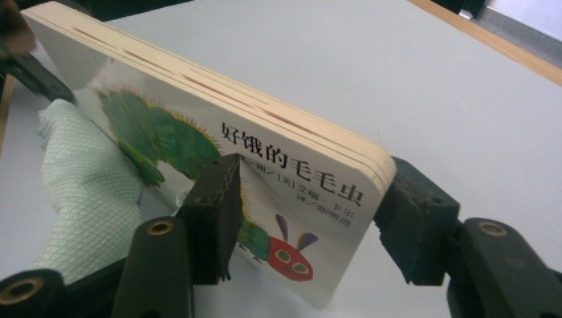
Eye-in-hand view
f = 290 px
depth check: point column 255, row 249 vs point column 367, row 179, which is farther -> Point column 255, row 249
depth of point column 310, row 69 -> 314 millimetres
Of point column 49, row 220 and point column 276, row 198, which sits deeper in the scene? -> Point column 49, row 220
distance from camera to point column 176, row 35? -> 370 millimetres
